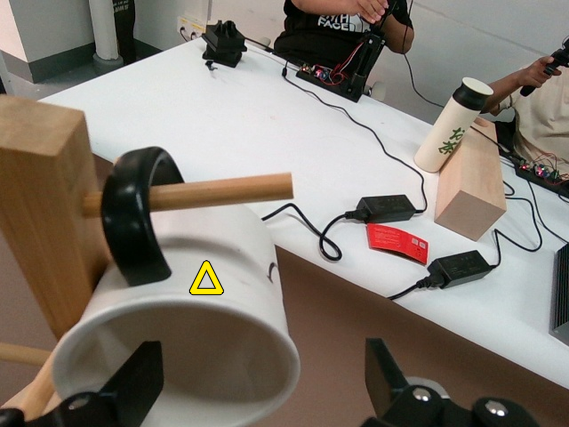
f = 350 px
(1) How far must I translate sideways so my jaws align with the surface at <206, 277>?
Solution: 2.0 cm to the left.
